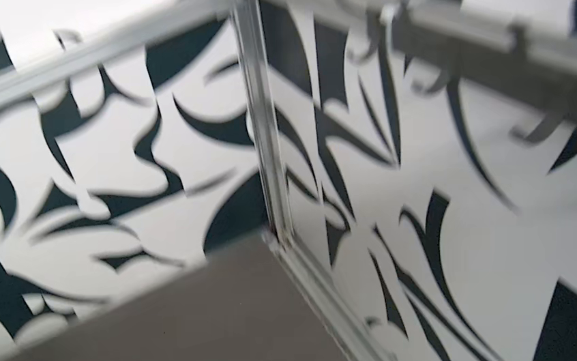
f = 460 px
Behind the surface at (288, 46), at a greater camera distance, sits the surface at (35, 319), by 168 millimeters.
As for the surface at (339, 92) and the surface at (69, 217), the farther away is the surface at (69, 217).
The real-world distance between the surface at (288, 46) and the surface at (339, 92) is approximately 107 millimeters.
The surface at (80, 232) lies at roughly 720 millimeters from the camera.
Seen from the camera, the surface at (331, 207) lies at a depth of 666 millimeters.
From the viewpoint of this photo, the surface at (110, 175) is 698 millimeters away.
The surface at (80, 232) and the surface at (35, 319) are 191 millimeters apart.
